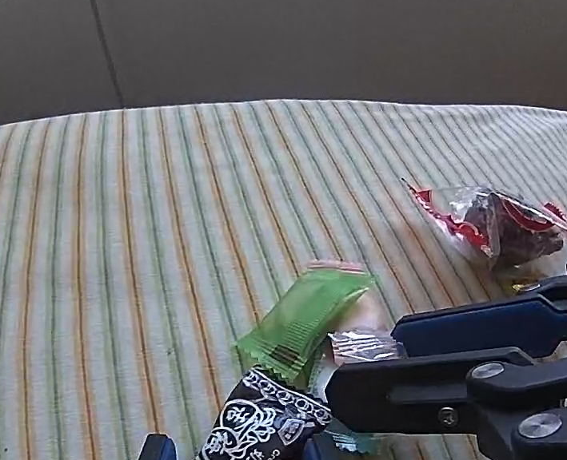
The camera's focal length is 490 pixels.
What's the distance to the black-and-white candy packet at x=245, y=454 from the camera position, in m?
Around 0.115 meters.
How far into the scene is the striped cloth at x=58, y=238, counting from the camera, in m?
Around 0.169 meters.
depth from camera for the spot at pixel x=528, y=406
Give it in m.
Around 0.077 meters.
What distance separates the spot at pixel x=313, y=152 from the camera, in m?
Around 0.232 meters.
Order the spot at pixel x=193, y=9 and the spot at pixel x=484, y=179 by distance to the camera: which is closest?
The spot at pixel x=484, y=179.
